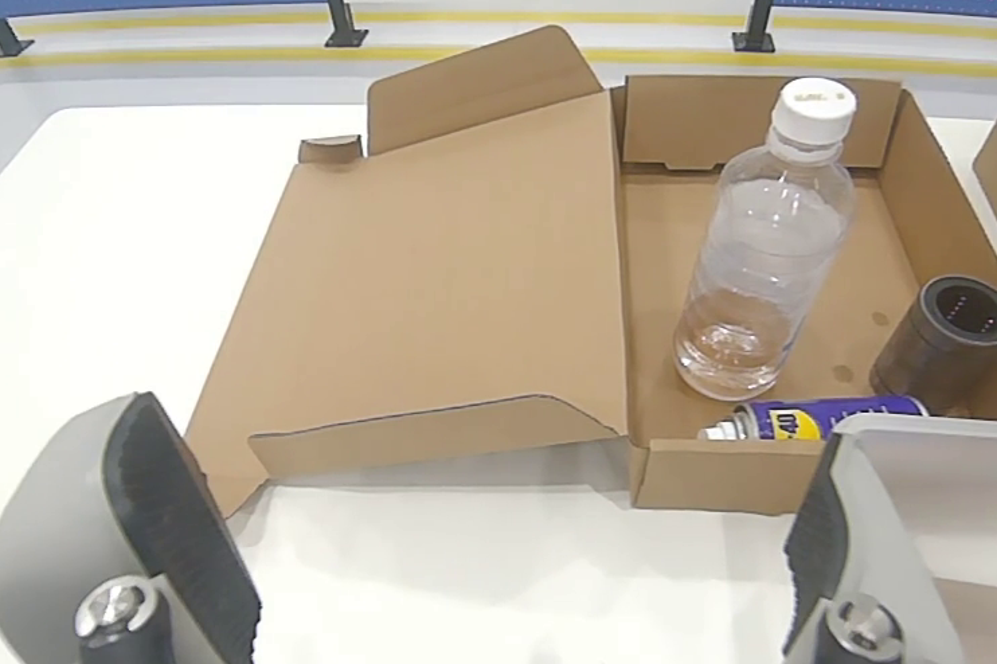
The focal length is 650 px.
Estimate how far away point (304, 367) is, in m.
0.406
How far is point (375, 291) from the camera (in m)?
0.429
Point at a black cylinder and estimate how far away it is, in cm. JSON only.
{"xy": [961, 323], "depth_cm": 35.0}
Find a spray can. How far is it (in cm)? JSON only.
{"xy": [763, 417], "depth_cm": 33.4}
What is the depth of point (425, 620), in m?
0.330
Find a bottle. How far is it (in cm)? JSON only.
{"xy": [775, 234], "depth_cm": 28.7}
